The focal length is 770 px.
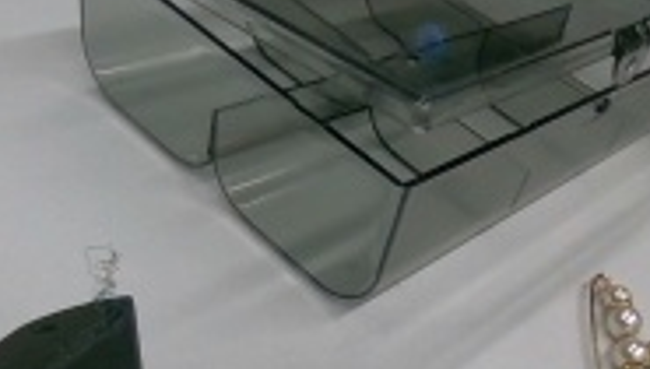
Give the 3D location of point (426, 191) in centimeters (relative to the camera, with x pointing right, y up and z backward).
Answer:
(2.3, -0.2, -17.1)

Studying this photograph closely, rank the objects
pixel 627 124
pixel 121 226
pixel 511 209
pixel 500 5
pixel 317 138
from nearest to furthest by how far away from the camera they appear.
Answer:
1. pixel 317 138
2. pixel 121 226
3. pixel 511 209
4. pixel 627 124
5. pixel 500 5

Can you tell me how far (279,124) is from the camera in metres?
0.189

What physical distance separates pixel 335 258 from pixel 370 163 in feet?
0.108

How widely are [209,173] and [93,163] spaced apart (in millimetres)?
30

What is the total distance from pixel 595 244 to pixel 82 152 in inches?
6.12

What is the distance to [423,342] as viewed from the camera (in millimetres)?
191

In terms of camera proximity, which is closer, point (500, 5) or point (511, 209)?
point (511, 209)

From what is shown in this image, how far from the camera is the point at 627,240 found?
242mm

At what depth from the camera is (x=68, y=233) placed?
0.200 meters

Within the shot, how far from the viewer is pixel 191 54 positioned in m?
0.204

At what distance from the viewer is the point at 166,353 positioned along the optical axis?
0.176 meters

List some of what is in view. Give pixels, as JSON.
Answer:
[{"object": "tiny wire hook", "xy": [107, 268]}]

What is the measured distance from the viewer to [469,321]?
200mm

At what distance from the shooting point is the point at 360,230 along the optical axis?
18.0cm

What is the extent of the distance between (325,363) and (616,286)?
91 millimetres

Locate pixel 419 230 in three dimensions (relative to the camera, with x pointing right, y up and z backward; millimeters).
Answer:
(23, -11, -185)

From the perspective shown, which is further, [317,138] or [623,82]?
[623,82]
